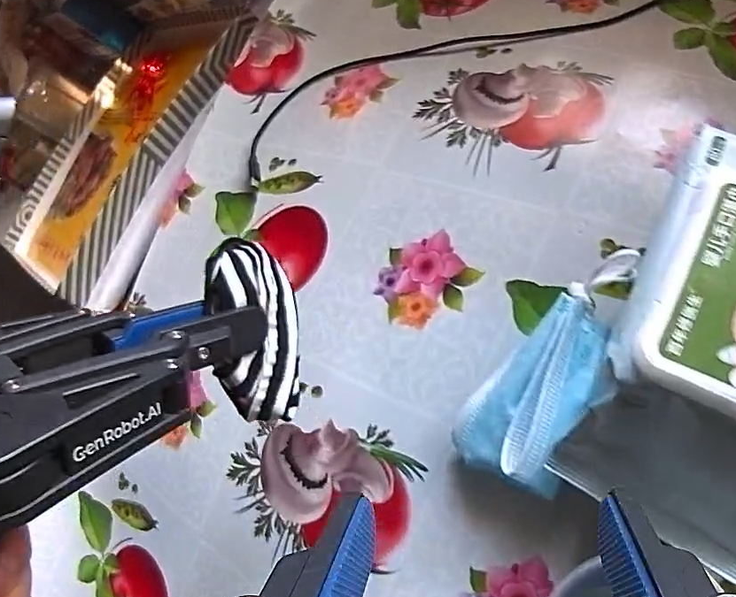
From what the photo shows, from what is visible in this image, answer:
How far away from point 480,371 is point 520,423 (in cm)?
4.8

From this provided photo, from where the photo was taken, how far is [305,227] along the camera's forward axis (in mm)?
354

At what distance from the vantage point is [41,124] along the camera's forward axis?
1.970 ft

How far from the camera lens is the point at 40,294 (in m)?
0.463

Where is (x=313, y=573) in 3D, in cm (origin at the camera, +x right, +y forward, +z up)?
(-1.1, 8.8, -4.8)

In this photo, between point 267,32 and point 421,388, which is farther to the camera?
point 267,32

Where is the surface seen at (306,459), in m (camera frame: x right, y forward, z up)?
(-0.035, 0.288, -0.086)

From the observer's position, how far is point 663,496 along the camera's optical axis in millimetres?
172

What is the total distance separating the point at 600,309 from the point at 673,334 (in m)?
0.082

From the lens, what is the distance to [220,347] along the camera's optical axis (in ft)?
0.657

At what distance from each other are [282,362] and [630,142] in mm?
218

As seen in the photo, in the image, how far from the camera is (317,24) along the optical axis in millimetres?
420

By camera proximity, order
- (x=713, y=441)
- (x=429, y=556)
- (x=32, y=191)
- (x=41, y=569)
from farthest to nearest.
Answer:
(x=32, y=191), (x=41, y=569), (x=429, y=556), (x=713, y=441)

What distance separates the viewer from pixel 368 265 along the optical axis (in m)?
0.318

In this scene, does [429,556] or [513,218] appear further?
[513,218]

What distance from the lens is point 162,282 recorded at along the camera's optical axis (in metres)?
0.408

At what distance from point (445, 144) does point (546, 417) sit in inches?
7.41

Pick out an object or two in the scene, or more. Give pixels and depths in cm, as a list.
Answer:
- blue face mask (529, 399): 21.8 cm
